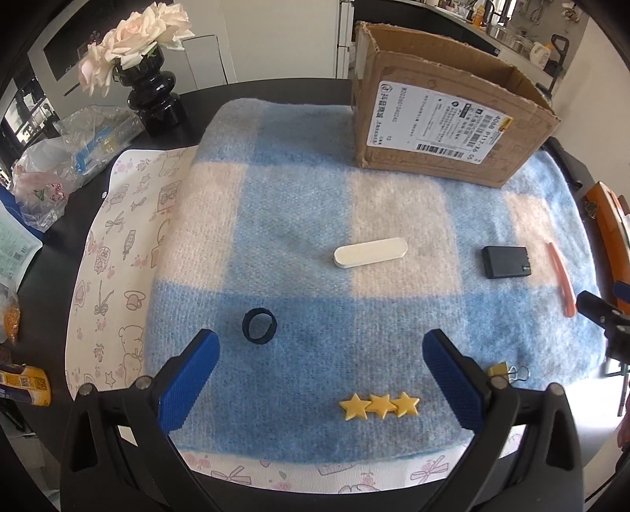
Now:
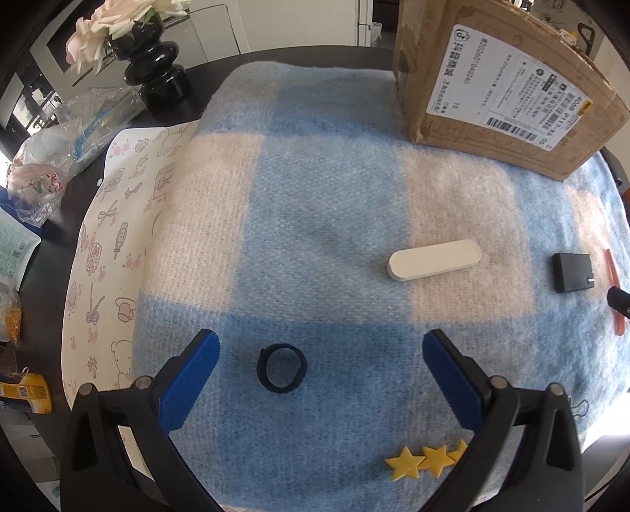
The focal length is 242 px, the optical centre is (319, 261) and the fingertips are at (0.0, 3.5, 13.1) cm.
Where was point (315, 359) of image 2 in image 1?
[283, 321]
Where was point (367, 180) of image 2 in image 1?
[322, 198]
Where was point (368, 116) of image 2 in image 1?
[327, 147]
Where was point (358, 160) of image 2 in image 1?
[316, 183]
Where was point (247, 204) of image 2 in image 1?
[235, 216]
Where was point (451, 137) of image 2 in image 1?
[390, 161]
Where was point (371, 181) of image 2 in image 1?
[325, 199]
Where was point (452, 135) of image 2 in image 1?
[390, 160]
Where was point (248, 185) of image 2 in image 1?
[236, 202]
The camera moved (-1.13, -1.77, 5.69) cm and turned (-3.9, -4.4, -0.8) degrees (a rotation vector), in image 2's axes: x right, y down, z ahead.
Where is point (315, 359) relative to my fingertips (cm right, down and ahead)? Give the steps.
In image 1: (283, 321)
Lens distortion: small
Without the rotation = (283, 321) rotated by (3.9, 4.4, 0.8) degrees = (301, 303)
Disparity in y = 303 - 359 = -56 px
Pixels from centre = 303 - 261 = 42 px
Depth = (focal length * move down - pixels from centre * move ahead) / disparity = (242 * (-1.77) - 42 * 5.69) / (-56) = (-428.34 - 238.98) / (-56) = -667.32 / (-56) = 11.9 cm
Right of the camera: about -0.2 cm
Down from the camera: about 5.1 cm
Offset = (right, down, depth) - fingertips = (-0.2, 5.1, 11.9) - (0.0, 3.5, 13.1) = (-0.2, 1.6, -1.2) cm
Between the fingers? maybe
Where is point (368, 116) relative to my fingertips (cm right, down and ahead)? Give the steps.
In image 1: (327, 147)
Lens distortion: too large to triangulate
Depth by eye: about 16.3 cm
Right of the camera: about 3.8 cm
Down from the camera: about -11.4 cm
Offset = (right, down, depth) - fingertips = (3.8, -11.4, 16.3) - (0.0, 3.5, 13.1) = (3.8, -14.9, 3.2) cm
Between the fingers? no
